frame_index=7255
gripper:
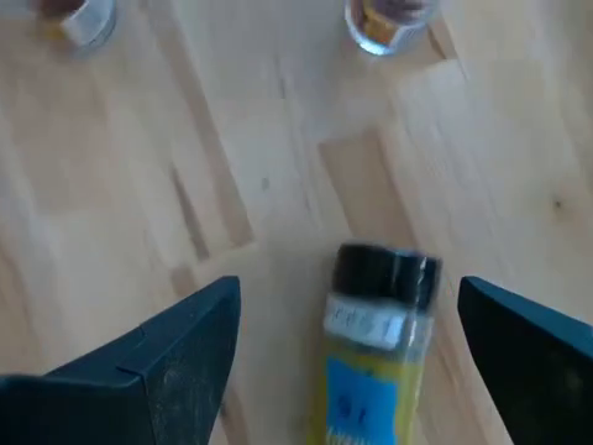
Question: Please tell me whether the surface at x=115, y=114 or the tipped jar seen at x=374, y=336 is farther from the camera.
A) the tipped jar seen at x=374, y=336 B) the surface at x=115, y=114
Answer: B

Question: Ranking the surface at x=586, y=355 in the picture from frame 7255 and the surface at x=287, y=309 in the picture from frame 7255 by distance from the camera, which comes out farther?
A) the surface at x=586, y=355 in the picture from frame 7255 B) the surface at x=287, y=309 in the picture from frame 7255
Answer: B

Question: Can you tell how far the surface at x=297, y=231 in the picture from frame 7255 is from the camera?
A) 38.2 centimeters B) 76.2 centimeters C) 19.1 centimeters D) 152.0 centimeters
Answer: C

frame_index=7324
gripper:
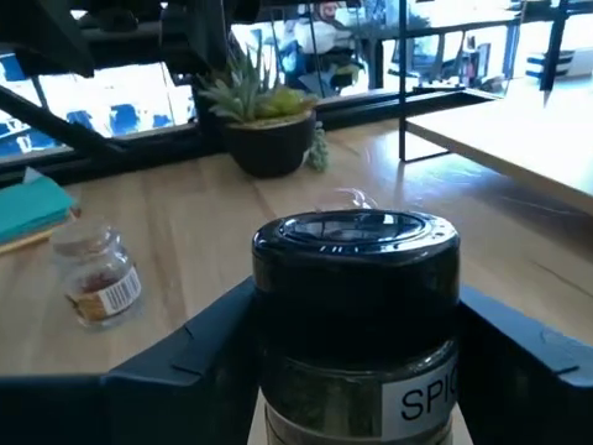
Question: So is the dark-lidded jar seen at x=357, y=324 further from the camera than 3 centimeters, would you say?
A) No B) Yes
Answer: B

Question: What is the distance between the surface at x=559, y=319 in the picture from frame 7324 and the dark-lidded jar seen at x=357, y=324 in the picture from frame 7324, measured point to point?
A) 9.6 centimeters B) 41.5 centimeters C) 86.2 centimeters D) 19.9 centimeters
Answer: D

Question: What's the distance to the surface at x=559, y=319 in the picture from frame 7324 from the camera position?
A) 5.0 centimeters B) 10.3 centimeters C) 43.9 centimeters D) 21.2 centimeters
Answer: D

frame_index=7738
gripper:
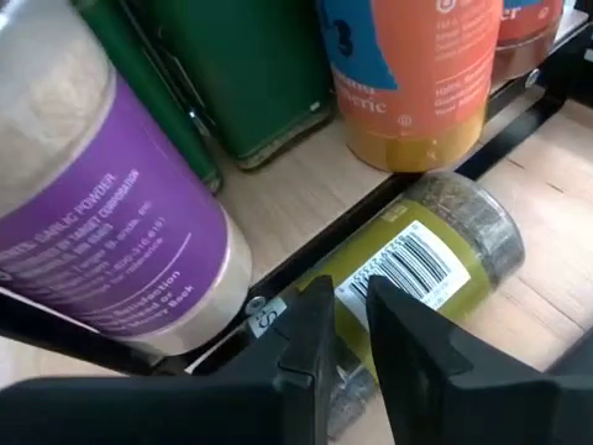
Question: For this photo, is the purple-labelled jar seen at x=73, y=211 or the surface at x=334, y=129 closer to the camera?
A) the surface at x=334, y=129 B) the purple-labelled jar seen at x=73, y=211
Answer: B

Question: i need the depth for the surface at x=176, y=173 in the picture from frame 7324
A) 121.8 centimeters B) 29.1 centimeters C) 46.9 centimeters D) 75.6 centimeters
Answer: C

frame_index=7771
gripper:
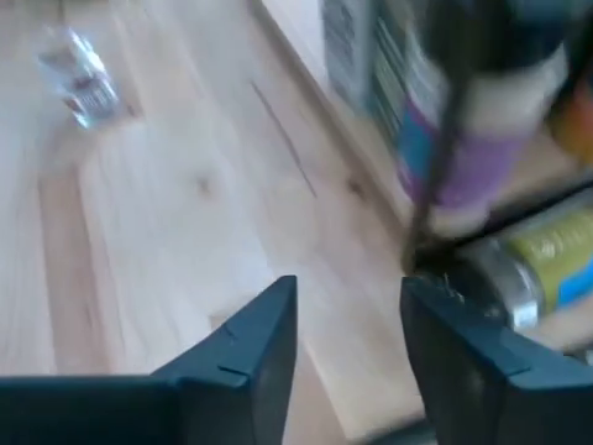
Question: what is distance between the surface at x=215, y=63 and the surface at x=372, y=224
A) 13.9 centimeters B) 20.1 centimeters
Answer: B

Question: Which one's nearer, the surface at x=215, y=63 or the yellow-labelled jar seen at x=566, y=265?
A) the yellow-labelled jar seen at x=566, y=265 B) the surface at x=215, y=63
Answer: A

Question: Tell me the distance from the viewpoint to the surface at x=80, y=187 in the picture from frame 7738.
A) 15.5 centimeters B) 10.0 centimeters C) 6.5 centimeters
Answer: C

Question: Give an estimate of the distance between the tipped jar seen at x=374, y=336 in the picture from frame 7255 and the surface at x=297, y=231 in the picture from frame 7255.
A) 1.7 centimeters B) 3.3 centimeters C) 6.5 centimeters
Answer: C

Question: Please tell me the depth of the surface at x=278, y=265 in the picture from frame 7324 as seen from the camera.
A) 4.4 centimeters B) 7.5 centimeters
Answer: B

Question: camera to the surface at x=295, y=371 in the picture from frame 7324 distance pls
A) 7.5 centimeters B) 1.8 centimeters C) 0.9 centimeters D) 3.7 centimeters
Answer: A

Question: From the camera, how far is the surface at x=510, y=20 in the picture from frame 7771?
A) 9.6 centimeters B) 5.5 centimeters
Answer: A

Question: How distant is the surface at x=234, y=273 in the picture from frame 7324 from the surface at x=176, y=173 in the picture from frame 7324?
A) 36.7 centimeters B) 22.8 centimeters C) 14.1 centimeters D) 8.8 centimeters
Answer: B

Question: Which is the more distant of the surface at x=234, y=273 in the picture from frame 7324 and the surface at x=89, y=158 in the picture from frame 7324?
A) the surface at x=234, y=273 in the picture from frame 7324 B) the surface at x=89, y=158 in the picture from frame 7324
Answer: B

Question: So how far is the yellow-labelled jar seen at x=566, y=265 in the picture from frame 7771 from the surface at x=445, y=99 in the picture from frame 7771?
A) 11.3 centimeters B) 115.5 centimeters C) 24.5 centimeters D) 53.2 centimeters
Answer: A

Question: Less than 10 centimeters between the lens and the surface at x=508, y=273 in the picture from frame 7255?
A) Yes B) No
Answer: B

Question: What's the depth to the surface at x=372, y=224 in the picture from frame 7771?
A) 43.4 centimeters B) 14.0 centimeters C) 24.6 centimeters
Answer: C

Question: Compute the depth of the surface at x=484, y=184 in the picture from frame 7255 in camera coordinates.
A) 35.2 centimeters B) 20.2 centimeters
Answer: B

